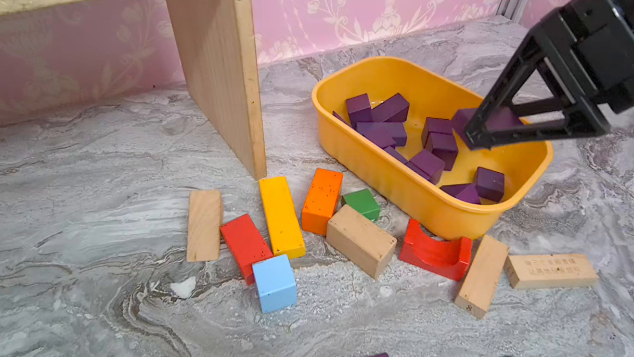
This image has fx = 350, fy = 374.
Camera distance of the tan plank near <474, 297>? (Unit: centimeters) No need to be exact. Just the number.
30

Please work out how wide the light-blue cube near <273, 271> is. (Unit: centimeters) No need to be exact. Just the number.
3

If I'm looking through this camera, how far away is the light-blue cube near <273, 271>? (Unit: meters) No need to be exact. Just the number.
0.29

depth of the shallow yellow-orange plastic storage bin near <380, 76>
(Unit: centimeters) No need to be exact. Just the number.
48

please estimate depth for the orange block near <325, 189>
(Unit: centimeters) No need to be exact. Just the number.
35

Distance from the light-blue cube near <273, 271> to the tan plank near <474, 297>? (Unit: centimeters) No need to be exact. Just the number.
17

